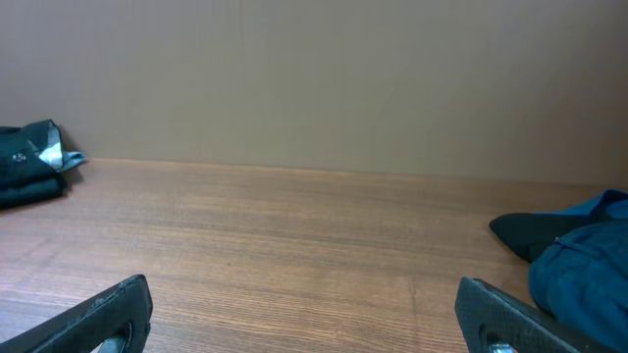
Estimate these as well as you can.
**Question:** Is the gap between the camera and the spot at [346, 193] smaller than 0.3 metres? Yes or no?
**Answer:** no

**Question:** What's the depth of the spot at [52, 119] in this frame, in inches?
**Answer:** 26.4 inches

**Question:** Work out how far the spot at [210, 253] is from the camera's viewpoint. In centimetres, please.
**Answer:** 40.6 centimetres

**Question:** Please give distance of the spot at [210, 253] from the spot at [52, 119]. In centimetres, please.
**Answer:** 54.5 centimetres

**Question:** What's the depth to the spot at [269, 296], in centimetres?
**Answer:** 34.1 centimetres

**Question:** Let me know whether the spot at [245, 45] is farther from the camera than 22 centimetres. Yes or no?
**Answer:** yes

